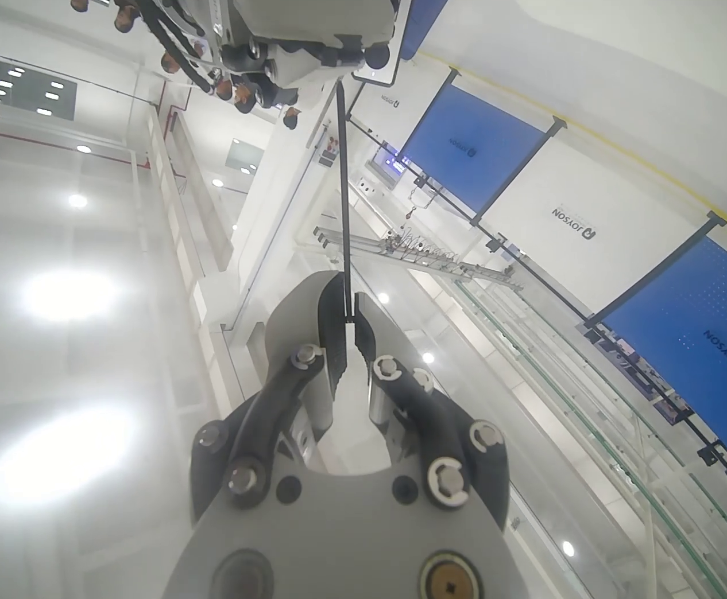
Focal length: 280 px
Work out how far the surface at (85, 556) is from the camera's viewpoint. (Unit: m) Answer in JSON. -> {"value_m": 2.69}
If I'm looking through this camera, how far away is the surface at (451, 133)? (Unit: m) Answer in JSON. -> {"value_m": 3.15}
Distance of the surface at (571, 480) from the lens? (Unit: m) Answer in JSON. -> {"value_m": 4.58}
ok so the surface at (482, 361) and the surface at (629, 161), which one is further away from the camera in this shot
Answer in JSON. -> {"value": "surface at (482, 361)"}
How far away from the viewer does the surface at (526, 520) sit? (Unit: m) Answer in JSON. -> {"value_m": 4.29}
